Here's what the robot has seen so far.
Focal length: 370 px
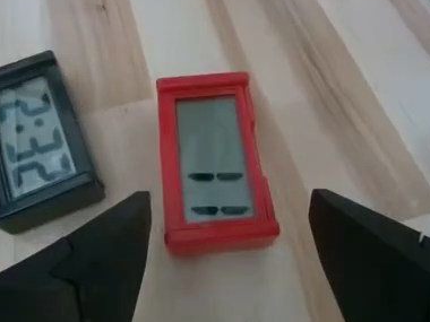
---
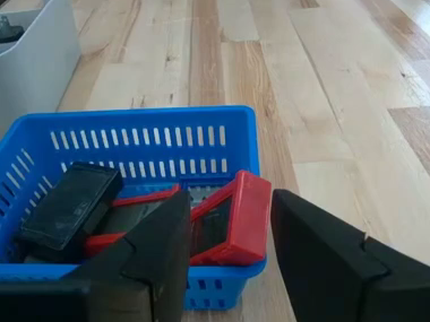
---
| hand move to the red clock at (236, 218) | right 0 inches, then down 1 inch, then forward 1 inch |
